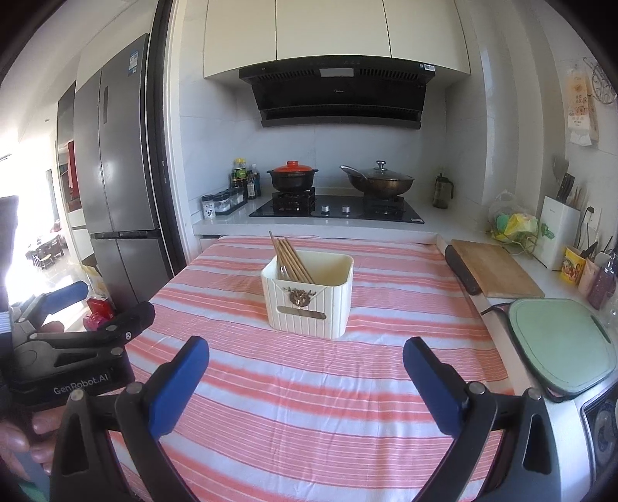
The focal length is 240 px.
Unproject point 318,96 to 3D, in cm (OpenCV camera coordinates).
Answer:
(6.8, -85.8, 96.9)

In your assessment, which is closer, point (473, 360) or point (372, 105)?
point (473, 360)

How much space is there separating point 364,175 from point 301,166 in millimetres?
328

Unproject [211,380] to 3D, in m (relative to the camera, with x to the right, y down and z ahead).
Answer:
(-0.162, 0.198, 0.357)

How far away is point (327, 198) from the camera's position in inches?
48.74

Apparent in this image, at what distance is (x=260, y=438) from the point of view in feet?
0.877

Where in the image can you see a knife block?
(558,232)

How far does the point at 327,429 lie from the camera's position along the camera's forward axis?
28.0 centimetres

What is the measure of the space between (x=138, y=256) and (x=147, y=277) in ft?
0.433

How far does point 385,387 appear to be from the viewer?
1.106 ft

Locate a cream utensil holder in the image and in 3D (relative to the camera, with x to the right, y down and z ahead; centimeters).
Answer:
[309,295], at (0.8, 5.0, 40.6)

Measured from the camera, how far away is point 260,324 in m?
0.487

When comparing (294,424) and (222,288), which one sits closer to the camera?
(294,424)

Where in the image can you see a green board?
(560,344)

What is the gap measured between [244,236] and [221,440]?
776mm

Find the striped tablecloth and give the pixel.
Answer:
(309,394)

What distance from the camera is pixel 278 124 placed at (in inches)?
45.14

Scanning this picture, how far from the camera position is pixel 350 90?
36.03 inches

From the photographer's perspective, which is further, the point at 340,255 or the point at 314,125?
the point at 314,125

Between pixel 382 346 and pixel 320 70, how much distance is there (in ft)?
3.627

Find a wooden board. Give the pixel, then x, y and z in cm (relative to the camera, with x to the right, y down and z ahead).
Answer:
(496,268), at (52.9, 0.6, 49.7)

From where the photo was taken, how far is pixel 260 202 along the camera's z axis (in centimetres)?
125.0
